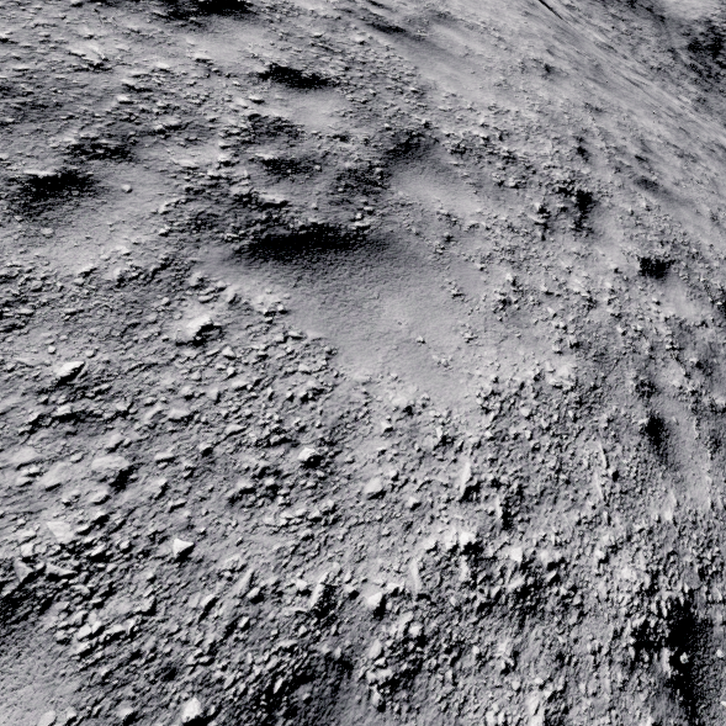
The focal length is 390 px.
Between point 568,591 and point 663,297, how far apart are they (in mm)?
3381

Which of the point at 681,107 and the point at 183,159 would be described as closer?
the point at 183,159

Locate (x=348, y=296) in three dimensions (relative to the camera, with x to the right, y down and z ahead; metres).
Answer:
(-0.09, -0.42, 2.46)

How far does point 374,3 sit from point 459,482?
617 centimetres

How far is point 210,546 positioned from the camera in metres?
1.58

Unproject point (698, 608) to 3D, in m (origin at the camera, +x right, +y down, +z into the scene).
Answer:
(1.92, 1.40, 2.26)

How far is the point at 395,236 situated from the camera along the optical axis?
2.91 metres

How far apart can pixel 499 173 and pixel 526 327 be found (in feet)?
6.46

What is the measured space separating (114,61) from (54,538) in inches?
120

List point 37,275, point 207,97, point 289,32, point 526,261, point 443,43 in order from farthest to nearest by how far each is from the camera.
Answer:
point 443,43 → point 289,32 → point 526,261 → point 207,97 → point 37,275

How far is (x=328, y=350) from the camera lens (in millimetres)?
2220

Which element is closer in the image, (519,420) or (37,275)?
(37,275)

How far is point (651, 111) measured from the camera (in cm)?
932

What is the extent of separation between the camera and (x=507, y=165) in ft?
13.5

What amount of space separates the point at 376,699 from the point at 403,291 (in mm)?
2115

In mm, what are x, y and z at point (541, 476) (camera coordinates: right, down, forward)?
(1052, 665, 2318)

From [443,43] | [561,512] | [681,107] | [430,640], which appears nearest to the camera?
[430,640]

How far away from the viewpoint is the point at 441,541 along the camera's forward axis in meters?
1.92

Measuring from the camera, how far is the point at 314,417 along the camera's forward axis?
2.00m

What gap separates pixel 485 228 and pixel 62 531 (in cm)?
340

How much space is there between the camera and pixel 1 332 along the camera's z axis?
1678mm

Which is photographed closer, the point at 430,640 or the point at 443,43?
the point at 430,640

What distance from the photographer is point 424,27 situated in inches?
210
